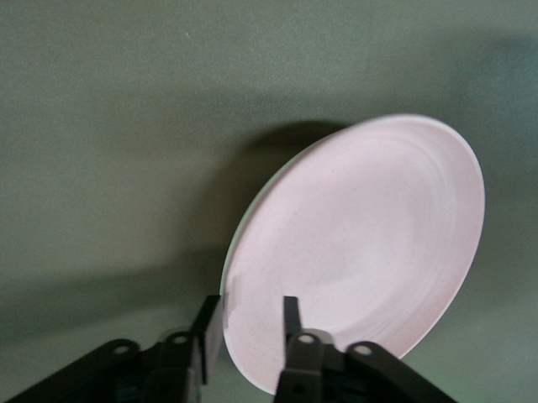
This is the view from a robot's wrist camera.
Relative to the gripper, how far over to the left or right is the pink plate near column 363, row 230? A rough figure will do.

Right 7 cm.

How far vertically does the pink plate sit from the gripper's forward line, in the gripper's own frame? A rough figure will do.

Up 4 cm.

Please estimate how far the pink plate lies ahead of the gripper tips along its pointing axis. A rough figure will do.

Approximately 6 cm.

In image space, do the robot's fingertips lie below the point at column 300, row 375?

No.

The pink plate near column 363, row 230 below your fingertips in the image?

No.

